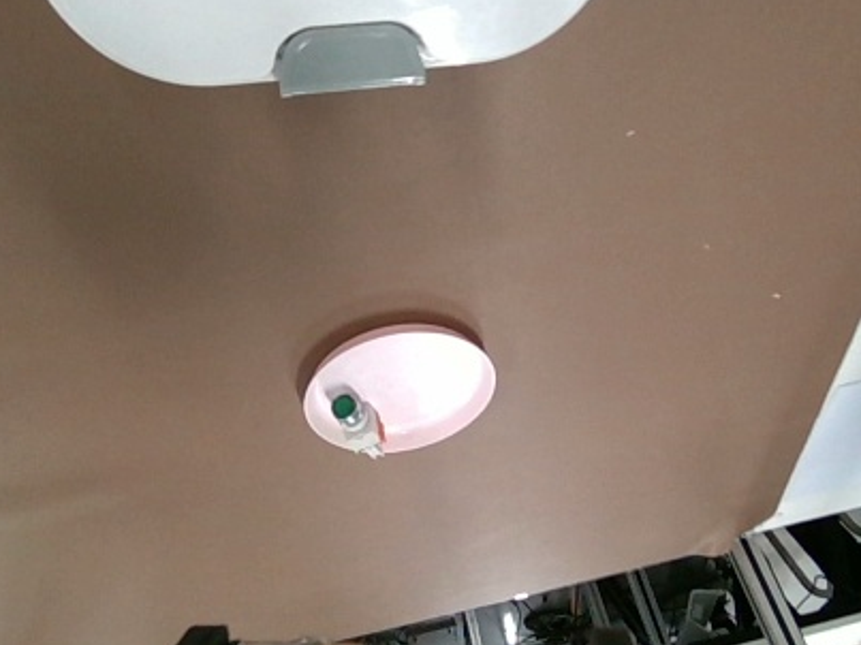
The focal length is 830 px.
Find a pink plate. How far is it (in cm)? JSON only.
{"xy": [428, 387], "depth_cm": 80.7}
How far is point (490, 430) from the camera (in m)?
0.906
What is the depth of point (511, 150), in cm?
61.2
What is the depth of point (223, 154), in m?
0.563
